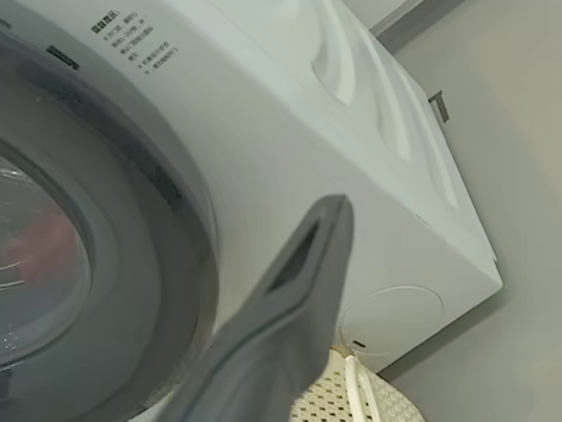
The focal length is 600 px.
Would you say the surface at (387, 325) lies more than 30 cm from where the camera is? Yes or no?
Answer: Yes
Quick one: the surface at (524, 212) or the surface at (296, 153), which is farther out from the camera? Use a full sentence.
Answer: For the surface at (296, 153) versus the surface at (524, 212), the deeper object is the surface at (524, 212).
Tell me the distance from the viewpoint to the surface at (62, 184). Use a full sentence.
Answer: The z-distance from the camera to the surface at (62, 184) is 43.5 cm.
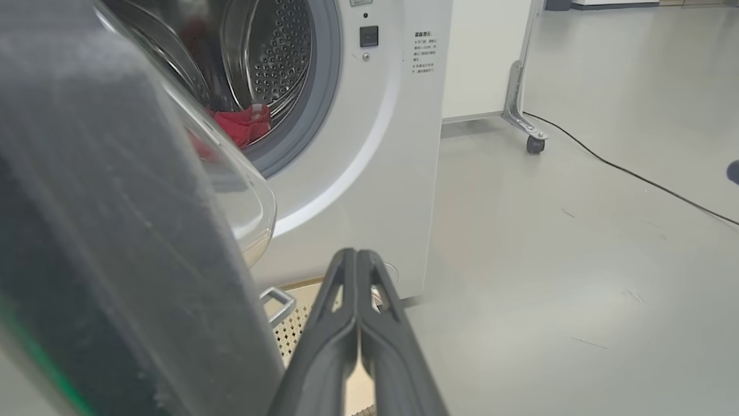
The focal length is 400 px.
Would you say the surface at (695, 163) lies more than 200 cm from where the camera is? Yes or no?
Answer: No
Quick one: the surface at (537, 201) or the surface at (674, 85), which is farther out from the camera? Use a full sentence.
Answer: For the surface at (674, 85) versus the surface at (537, 201), the deeper object is the surface at (674, 85).
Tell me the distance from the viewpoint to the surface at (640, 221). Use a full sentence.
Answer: The z-distance from the camera to the surface at (640, 221) is 91.0 cm.
